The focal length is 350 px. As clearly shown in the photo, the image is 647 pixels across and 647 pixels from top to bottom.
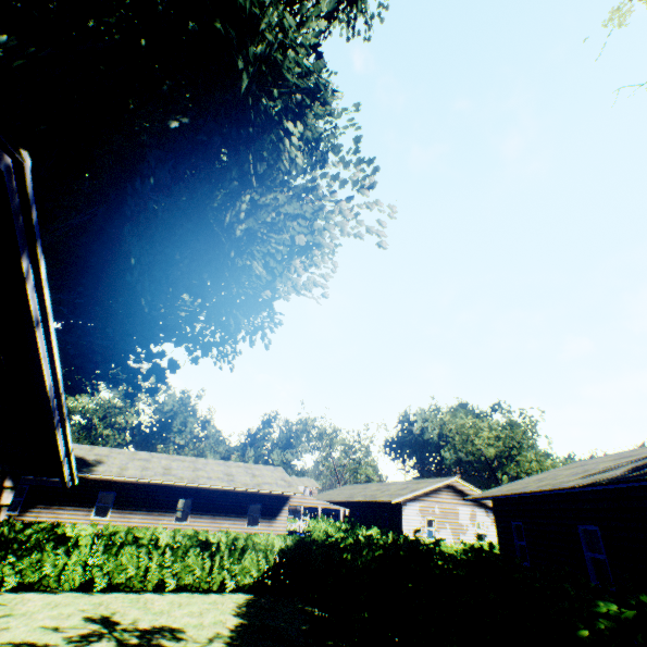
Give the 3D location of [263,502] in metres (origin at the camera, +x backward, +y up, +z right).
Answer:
(-26.18, -13.57, -4.57)

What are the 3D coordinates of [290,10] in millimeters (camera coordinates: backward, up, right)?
(-8042, 7241, -769)

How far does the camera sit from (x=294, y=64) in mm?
6953

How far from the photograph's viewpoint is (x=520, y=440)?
7428 cm

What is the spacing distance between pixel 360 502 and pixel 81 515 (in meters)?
22.8

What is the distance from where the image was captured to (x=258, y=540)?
15725mm

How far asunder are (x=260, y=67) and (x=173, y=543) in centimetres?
1726

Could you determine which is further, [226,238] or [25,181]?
[226,238]

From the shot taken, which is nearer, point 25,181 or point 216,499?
point 25,181

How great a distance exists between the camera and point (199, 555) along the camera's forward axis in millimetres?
14922

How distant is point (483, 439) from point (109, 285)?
3320 inches

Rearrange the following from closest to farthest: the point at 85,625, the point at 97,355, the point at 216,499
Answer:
the point at 85,625 → the point at 97,355 → the point at 216,499

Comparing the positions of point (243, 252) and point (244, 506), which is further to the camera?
point (244, 506)

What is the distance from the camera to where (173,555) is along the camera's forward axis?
14523 millimetres

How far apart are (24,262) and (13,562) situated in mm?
15826

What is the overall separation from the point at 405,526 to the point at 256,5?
3074 centimetres

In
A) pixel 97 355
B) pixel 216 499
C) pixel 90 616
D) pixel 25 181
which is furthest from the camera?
pixel 216 499

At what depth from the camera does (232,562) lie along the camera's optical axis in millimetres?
15205

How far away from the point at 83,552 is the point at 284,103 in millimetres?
17474

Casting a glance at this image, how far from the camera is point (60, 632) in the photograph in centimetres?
931

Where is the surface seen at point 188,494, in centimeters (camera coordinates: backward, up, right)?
(-2452, -1216, -965)

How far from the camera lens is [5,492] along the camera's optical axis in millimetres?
5347

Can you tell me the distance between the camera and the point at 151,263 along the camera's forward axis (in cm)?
1112
